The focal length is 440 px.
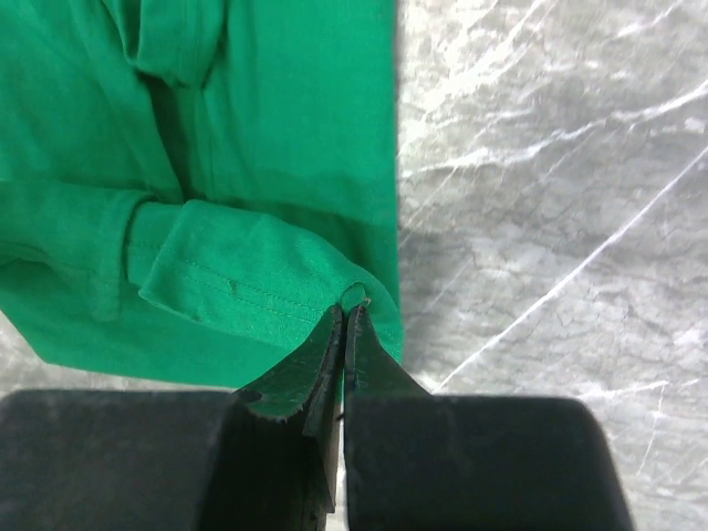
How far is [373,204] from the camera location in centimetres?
20.8

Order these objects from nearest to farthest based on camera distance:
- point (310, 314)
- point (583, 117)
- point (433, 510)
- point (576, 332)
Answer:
1. point (433, 510)
2. point (310, 314)
3. point (583, 117)
4. point (576, 332)

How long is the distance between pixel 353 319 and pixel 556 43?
0.477 feet

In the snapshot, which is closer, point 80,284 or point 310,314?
point 310,314

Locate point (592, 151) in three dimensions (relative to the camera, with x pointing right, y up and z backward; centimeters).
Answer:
(10.3, 5.0, -19.3)

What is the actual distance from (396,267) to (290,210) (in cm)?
6.0

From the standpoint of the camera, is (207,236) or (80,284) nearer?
(207,236)

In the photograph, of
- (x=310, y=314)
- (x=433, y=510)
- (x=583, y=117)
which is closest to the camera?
(x=433, y=510)

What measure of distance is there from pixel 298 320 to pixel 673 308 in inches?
7.37

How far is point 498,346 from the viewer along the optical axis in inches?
9.39

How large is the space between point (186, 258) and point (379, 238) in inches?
3.51

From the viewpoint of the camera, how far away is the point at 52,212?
18.9 centimetres

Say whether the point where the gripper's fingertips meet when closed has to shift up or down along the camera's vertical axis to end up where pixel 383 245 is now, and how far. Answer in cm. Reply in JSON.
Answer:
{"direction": "up", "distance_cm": 2.8}

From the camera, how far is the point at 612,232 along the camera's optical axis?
0.206 meters

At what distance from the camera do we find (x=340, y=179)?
0.675 ft

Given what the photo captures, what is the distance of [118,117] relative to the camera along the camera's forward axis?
7.91 inches

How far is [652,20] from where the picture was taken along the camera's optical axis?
0.172 m

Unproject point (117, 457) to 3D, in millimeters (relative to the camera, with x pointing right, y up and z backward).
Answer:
(-18, -14, -31)

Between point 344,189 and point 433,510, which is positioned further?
point 344,189

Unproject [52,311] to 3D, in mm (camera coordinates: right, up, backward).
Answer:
(-169, -26, -234)

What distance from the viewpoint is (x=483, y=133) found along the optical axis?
197mm

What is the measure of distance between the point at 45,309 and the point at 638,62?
31.0cm

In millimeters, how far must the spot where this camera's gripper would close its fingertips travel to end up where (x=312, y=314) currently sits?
20

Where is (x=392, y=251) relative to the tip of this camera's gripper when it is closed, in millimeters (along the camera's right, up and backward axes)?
(20, 24, -69)

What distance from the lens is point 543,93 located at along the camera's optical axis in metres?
0.187

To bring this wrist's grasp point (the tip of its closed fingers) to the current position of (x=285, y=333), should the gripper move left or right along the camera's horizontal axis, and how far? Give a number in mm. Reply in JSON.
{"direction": "left", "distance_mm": 25}

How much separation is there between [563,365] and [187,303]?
0.642ft
